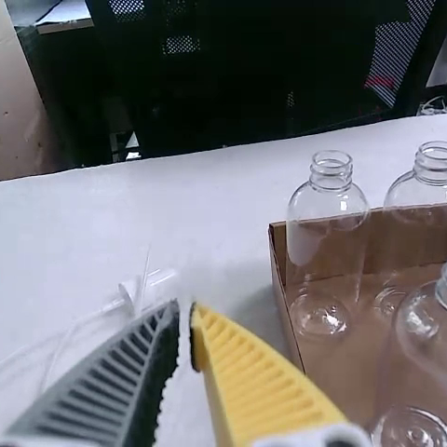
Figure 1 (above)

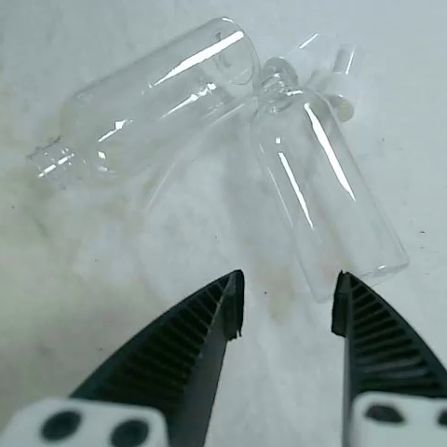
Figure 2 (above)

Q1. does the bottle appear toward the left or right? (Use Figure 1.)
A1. right

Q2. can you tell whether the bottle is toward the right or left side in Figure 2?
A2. left

